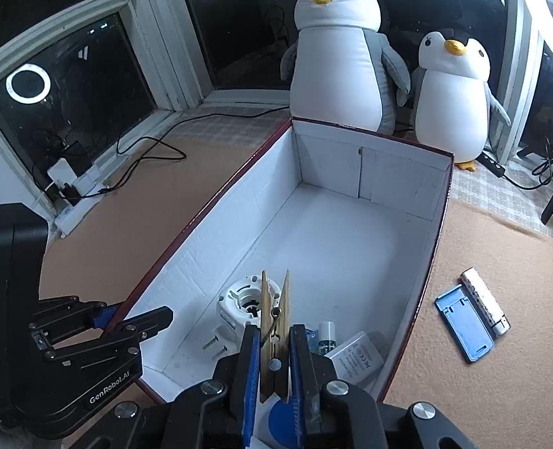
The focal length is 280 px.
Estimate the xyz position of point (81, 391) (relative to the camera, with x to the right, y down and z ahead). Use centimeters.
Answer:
(-9.6, 7.8, 9.5)

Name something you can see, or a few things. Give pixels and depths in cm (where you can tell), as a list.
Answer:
- white tube (485, 302): 22.4 cm
- tabletop (501, 400)
- box (433, 234)
- upright wooden clothespin (274, 325): 11.3 cm
- blue card-like holder (464, 329): 21.7 cm

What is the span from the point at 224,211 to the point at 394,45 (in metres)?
0.406

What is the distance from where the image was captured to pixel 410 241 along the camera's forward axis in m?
0.300

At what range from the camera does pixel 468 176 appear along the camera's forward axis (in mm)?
363

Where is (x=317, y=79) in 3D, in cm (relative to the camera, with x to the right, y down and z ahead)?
(6.1, -21.9, 38.1)

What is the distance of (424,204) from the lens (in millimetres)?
303

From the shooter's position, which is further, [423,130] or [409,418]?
[423,130]

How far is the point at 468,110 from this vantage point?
12.01 inches

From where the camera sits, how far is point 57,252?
405 mm

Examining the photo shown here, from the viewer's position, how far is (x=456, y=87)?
0.296 m

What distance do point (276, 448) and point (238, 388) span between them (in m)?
0.180

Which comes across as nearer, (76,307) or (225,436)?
(225,436)

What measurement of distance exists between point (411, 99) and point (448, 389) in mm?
403

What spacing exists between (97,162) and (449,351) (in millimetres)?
707

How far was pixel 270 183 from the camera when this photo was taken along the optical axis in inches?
12.80

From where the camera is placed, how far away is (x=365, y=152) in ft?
0.989

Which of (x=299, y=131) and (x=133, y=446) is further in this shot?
(x=299, y=131)
